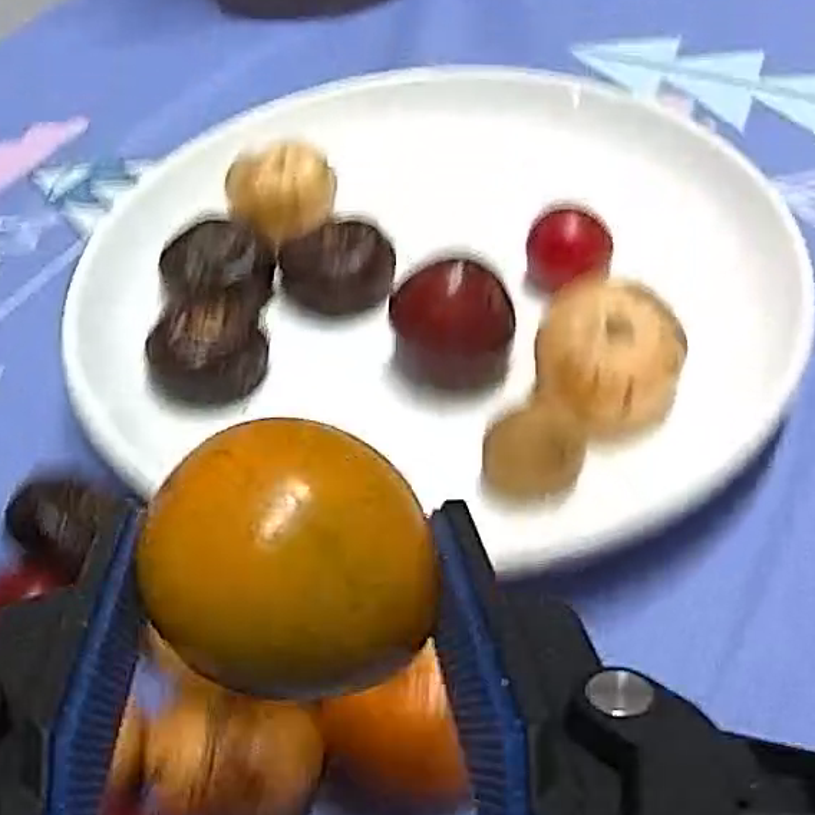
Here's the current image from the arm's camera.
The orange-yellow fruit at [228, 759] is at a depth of 17.3 centimeters.
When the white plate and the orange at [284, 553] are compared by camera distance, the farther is the white plate.
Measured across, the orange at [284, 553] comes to 3.7 centimeters.
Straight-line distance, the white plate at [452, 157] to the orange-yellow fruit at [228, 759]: 27.6 centimeters.
